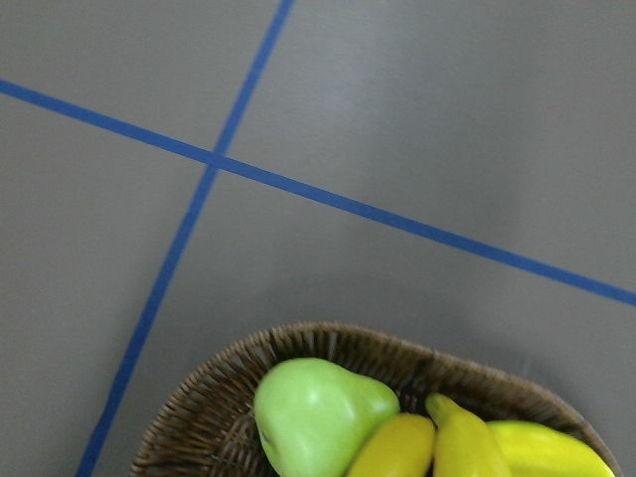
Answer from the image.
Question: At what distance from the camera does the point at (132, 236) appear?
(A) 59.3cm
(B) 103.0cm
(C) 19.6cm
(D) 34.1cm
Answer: (D) 34.1cm

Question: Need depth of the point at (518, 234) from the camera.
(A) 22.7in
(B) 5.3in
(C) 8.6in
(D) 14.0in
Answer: (D) 14.0in

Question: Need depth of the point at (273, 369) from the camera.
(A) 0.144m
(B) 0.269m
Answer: (B) 0.269m

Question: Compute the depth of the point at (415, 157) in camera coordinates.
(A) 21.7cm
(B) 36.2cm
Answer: (B) 36.2cm

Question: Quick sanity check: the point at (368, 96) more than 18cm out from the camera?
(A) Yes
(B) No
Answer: (A) Yes

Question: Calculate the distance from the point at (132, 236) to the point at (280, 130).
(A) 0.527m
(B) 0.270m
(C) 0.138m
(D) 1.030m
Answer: (C) 0.138m

